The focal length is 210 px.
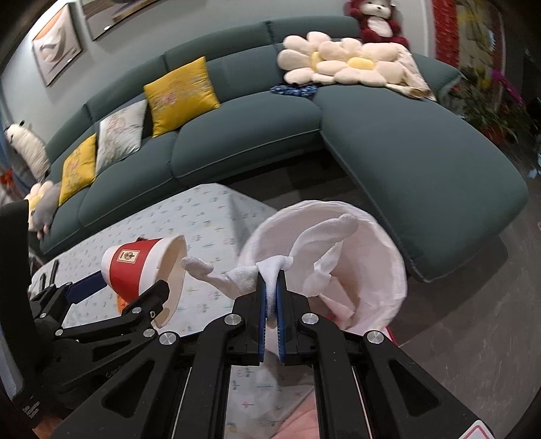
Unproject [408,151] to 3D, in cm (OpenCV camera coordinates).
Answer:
(41.3, -22.8, 50.5)

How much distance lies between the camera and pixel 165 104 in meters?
0.931

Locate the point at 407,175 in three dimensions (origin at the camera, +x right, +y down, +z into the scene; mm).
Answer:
(366, -141, 468)

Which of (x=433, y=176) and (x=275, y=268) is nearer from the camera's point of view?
(x=275, y=268)

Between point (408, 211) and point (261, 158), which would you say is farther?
point (261, 158)

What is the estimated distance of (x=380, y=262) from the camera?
310mm

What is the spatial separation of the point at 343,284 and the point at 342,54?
1.282 m

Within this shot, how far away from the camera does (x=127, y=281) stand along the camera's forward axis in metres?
0.146

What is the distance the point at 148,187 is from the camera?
835 millimetres

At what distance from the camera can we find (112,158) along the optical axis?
3.055ft

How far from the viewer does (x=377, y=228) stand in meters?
0.307

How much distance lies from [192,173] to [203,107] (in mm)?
437

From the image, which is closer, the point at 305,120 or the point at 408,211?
the point at 408,211

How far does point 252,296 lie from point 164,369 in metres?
0.055

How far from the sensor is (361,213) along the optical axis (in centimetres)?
32.8

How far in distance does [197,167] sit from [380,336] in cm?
89.7

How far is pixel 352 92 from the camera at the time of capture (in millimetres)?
801

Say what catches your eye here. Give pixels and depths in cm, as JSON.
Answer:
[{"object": "trash bin", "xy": [382, 257], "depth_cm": 30.3}, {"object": "twisted white tissue", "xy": [271, 263], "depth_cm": 12.3}]
